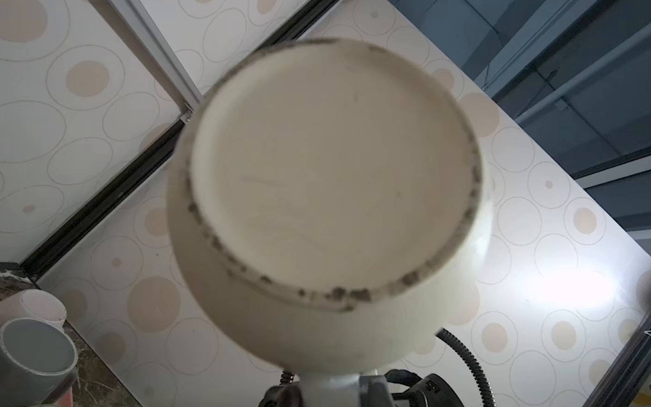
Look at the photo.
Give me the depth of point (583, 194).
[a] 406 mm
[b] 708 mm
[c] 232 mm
b
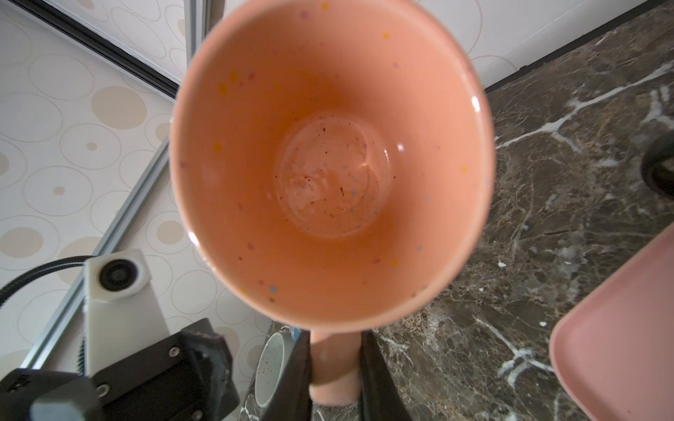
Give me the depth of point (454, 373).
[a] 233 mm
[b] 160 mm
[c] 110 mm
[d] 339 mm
a
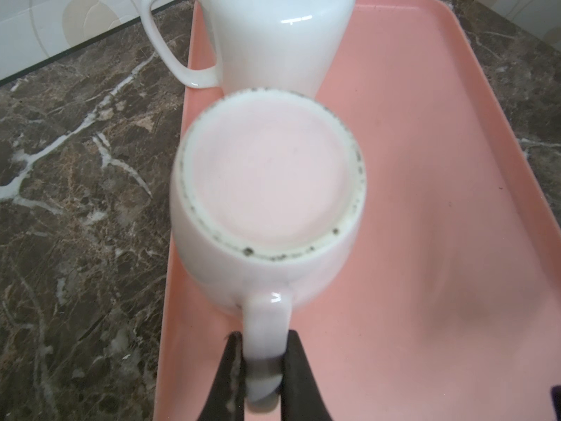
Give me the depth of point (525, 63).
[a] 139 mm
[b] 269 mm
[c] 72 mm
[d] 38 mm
b
